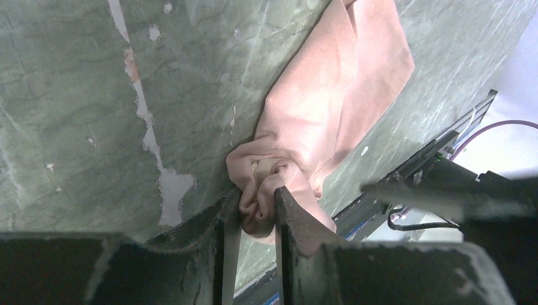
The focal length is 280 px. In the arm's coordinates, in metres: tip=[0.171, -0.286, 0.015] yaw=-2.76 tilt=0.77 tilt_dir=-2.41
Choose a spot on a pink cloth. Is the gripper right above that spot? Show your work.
Pink cloth: at (339, 86)
Going straight down, the gripper lands at: (248, 179)
Gap right in the image ≈ 0.056 m
Gap up in the image ≈ 0.043 m
Image right, in the arm's axes = (cos(yaw), sin(yaw)) = (cos(-2.76), sin(-2.76)) = (-0.928, -0.372)
Image up, in the arm's axes = (-sin(yaw), cos(yaw)) = (0.372, -0.928)
Move = gap right · image right + gap up · image up = 0.056 · (-0.928, -0.372) + 0.043 · (0.372, -0.928) = (-0.036, -0.061) m
Goal = tip + move = (0.171, -0.286) + (-0.036, -0.061) = (0.135, -0.347) m
Length of the move = √((-0.036)² + (-0.061)²) = 0.071 m
Lined up (within 0.02 m)? 0.071 ≥ 0.02, so no
